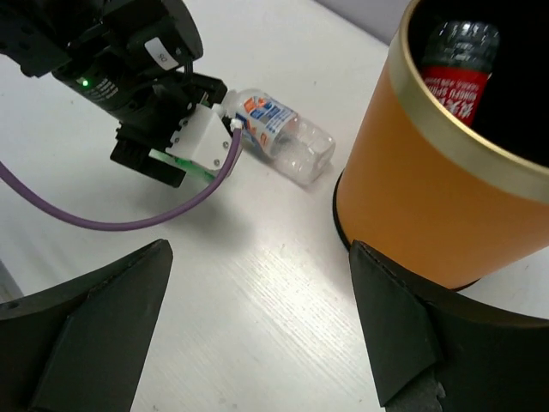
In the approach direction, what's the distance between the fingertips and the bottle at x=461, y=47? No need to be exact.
0.21 m
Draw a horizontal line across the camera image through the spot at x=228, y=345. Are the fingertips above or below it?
Above
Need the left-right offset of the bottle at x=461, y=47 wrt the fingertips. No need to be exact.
Right by 0.17 m
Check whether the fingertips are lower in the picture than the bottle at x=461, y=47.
Yes
